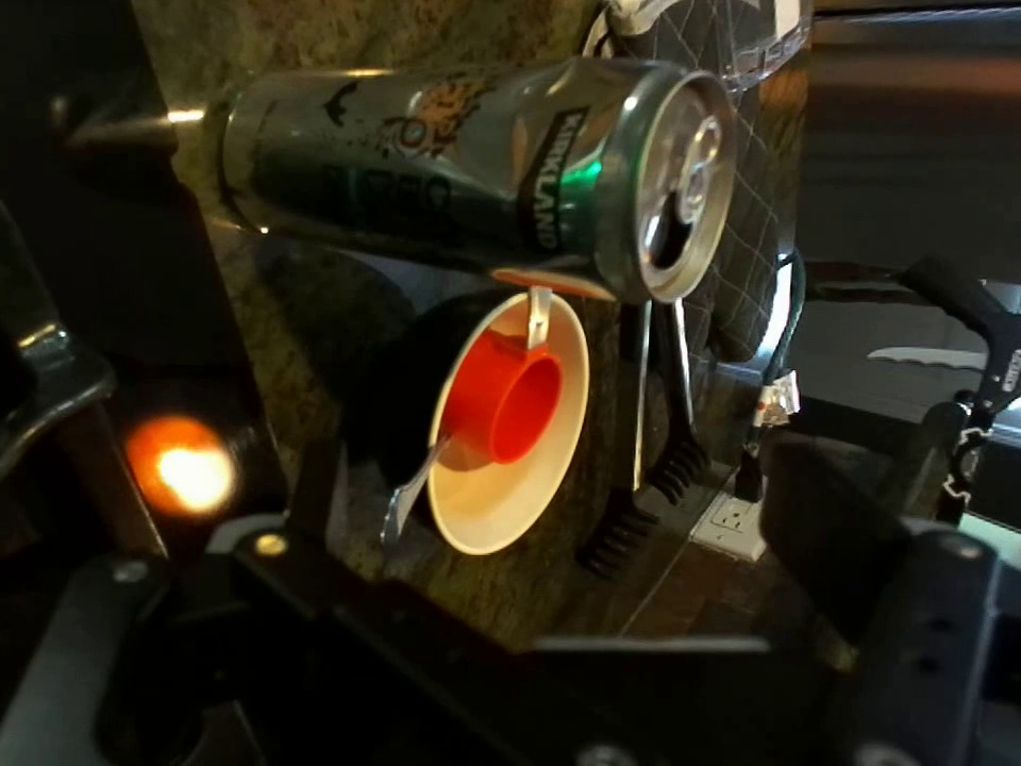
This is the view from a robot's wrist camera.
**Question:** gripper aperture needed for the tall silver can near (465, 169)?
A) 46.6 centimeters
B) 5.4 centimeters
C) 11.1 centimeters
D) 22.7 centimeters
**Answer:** B

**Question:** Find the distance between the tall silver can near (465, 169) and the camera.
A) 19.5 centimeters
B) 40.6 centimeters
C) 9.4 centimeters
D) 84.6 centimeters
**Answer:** A

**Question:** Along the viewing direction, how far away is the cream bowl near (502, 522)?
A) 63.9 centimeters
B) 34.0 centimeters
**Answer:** B

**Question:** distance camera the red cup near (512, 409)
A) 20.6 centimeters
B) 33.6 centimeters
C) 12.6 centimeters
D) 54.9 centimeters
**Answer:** B

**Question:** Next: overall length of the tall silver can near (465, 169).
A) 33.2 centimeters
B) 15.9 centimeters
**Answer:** B

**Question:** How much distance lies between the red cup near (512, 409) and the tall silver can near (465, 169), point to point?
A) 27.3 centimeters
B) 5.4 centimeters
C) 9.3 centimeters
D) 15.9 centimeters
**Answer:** D

